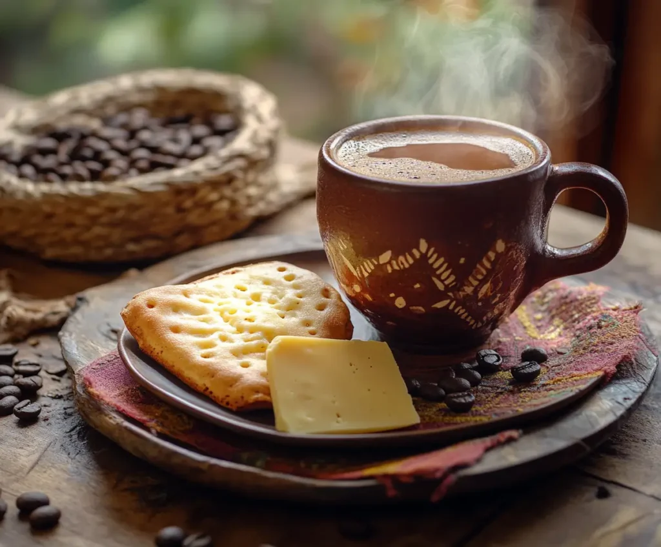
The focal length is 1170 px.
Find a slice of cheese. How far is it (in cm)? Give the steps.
Position in the image: (336, 386)
Edge pixels: (269, 373), (412, 402)
Size in pixels = sqrt((412 - 269)^2 + (402 - 373)^2) = 146 px
Real size: about 5.4 cm
Distance = focal length * real size / size in pixels = 1170 * 5.4 / 146 = 43.3 cm
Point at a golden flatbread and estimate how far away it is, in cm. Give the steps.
Position in the image: (232, 325)
Edge pixels: (139, 345), (346, 305)
Size in pixels = sqrt((346 - 139)^2 + (345 - 305)^2) = 211 px
Real size: about 8.3 cm
Distance = focal length * real size / size in pixels = 1170 * 8.3 / 211 = 46.0 cm
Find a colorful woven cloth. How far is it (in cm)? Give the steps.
Position in the image: (498, 397)
Edge pixels: (93, 397), (637, 345)
Size in pixels = sqrt((637 - 93)^2 + (397 - 345)^2) = 546 px
Real size: about 20.9 cm
Distance = focal length * real size / size in pixels = 1170 * 20.9 / 546 = 44.8 cm
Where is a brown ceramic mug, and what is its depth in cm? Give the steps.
Position in the image: (454, 237)
Edge pixels: (325, 245), (626, 224)
Size in pixels = sqrt((626 - 325)^2 + (245 - 224)^2) = 302 px
Real size: about 11.9 cm
Distance = focal length * real size / size in pixels = 1170 * 11.9 / 302 = 46.1 cm
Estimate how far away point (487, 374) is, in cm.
46.7
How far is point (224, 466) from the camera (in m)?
0.409
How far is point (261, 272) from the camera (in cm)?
50.4
